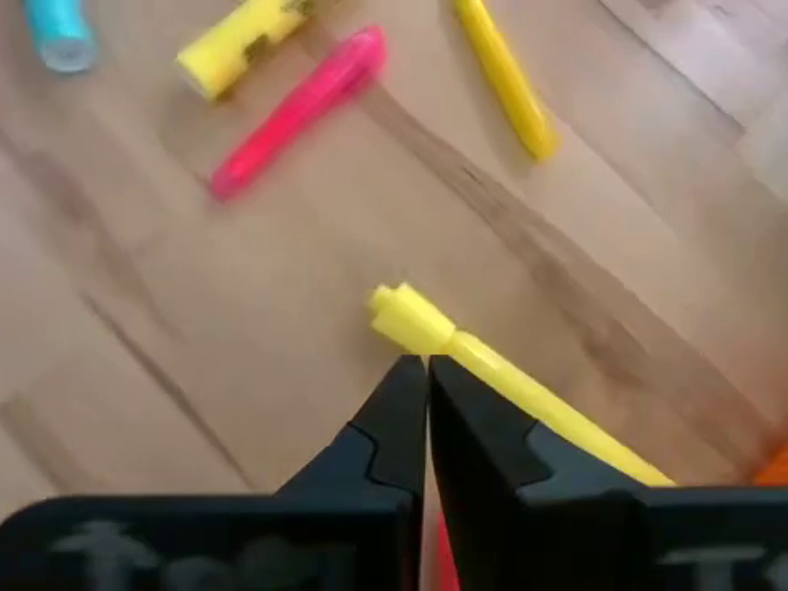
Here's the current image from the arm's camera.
If the yellow marker seen at <519, 386> were moved to the right, would it end up farther from the gripper? Yes.
From the wrist camera's view, toward which side should the pink marker seen at <297, 109> be moved to get in line with the gripper? Right.
Advancing 2 centimeters: do the gripper fingertips pass the yellow marker seen at <519, 386>? No.
If the camera-carrying gripper advances 20 centimeters, do the fingertips travel past the point even with the pink marker seen at <297, 109>? Yes.
Regarding the picture, is the pink marker seen at <297, 109> down or up from the yellow marker seen at <519, 386>? Up.
